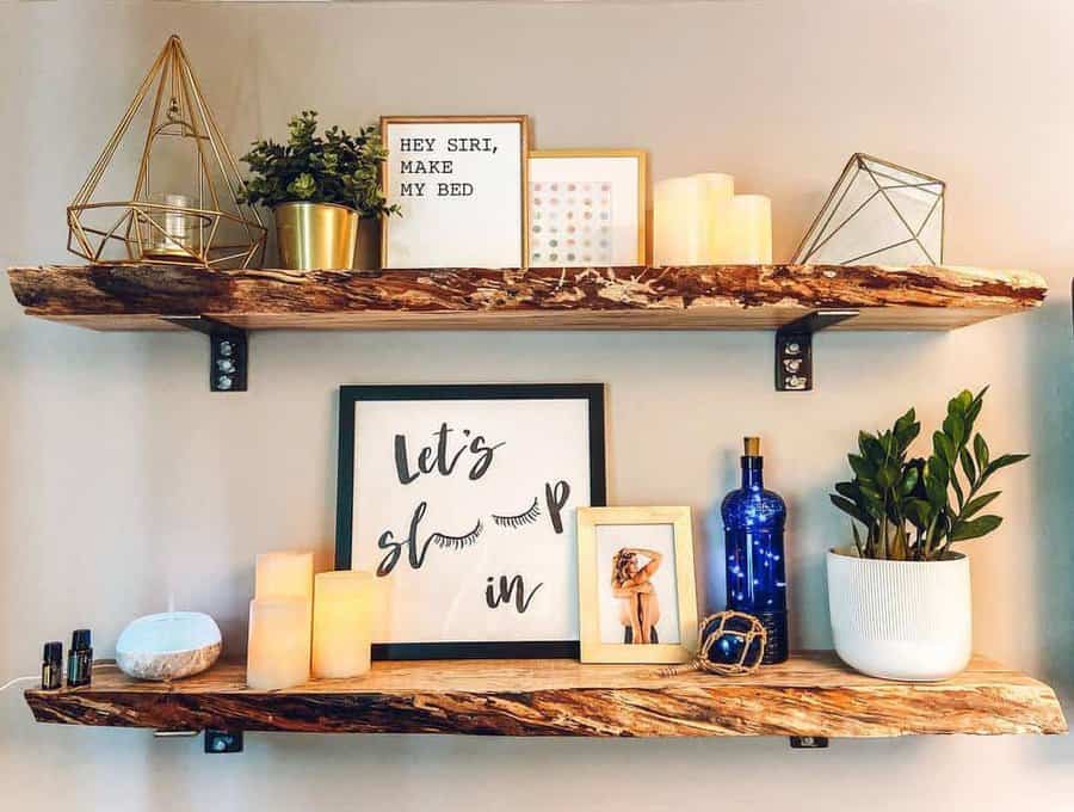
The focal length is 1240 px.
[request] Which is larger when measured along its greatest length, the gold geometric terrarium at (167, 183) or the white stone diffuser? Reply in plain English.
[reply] Setting the gold geometric terrarium at (167, 183) against the white stone diffuser, the bigger one is the gold geometric terrarium.
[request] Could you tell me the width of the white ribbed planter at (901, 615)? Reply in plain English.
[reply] The real width of the white ribbed planter at (901, 615) is roughly 19 centimeters.
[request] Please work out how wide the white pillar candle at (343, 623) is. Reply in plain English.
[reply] The true width of the white pillar candle at (343, 623) is 7 centimeters.
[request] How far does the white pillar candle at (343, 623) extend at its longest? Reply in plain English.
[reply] Lengthwise, the white pillar candle at (343, 623) comes in at around 14 centimeters.
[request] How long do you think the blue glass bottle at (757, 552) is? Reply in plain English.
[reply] The estimate for the length of the blue glass bottle at (757, 552) is 30 centimeters.
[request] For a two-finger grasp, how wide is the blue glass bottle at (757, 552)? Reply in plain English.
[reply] The estimated width of the blue glass bottle at (757, 552) is 7 centimeters.
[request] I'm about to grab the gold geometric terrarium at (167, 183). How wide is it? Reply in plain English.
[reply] The span of the gold geometric terrarium at (167, 183) from edge to edge is 21 centimeters.
